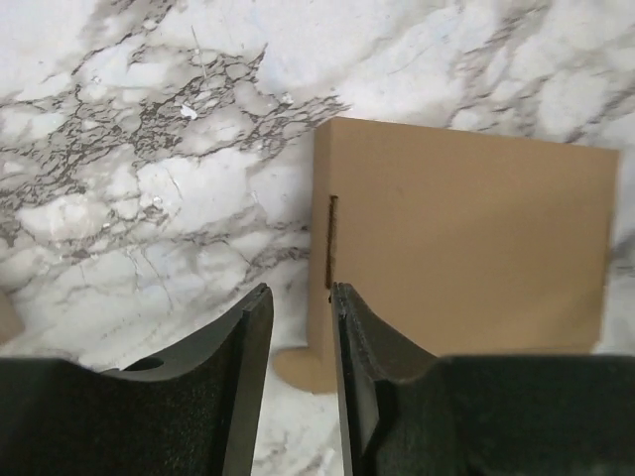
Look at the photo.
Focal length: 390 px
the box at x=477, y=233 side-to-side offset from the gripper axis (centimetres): right by 9.9
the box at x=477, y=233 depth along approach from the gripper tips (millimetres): 67
